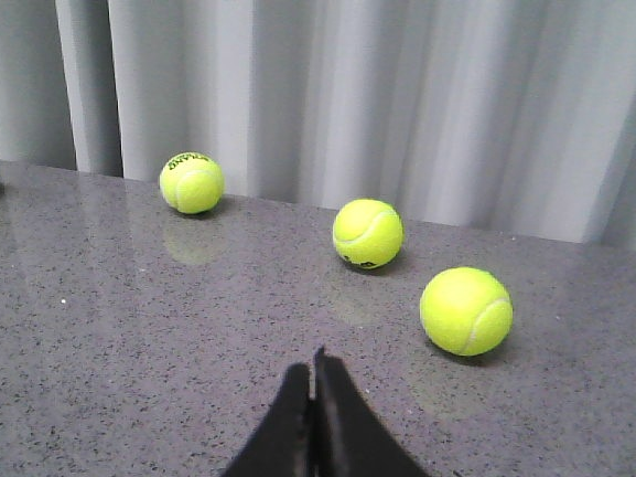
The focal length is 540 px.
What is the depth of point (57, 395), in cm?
35.5
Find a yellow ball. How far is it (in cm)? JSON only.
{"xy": [465, 304], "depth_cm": 39.0}
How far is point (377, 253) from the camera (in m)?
0.502
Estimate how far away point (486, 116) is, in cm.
58.3
